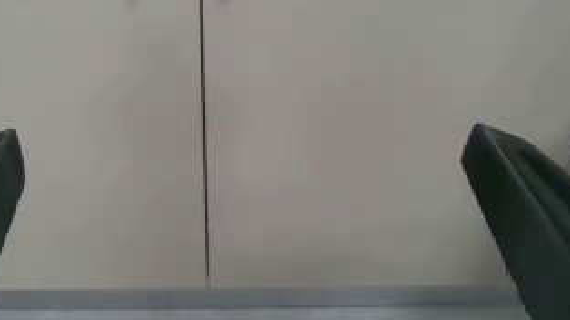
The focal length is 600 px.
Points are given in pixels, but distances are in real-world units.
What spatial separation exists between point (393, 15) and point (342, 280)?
376 mm

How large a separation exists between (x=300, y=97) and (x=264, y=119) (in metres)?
0.04

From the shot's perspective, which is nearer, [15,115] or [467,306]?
[15,115]

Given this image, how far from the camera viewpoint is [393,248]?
0.78 meters

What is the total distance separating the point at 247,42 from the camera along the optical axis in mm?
569

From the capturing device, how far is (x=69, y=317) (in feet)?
2.76

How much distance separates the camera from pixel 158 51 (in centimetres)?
56.2

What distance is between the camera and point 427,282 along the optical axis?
0.82 meters

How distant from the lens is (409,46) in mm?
593

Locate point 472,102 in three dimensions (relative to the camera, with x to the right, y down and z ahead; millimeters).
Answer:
(190, -58, 643)

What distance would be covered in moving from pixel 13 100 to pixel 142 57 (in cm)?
14.4

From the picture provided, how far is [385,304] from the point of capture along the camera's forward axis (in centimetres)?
90.1

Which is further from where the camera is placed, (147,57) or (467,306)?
(467,306)

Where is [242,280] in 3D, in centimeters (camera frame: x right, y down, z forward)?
(-5.8, 16.0, 78.4)

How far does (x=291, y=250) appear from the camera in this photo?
0.76 metres

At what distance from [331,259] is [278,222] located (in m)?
0.10

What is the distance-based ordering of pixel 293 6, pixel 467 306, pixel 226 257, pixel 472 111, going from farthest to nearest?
pixel 467 306 > pixel 226 257 > pixel 472 111 > pixel 293 6
